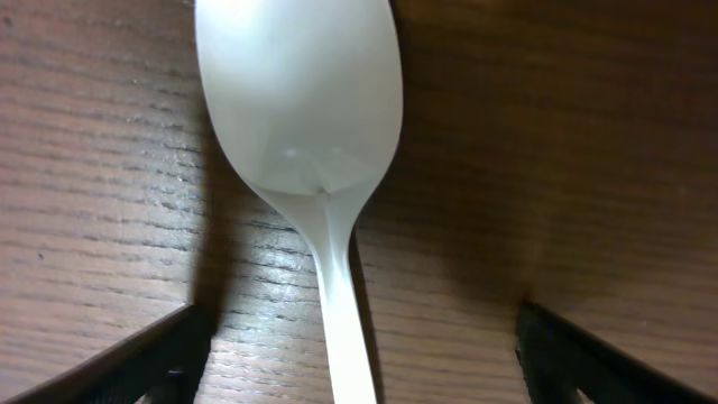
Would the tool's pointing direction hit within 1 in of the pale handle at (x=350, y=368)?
Yes
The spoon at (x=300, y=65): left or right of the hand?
Left
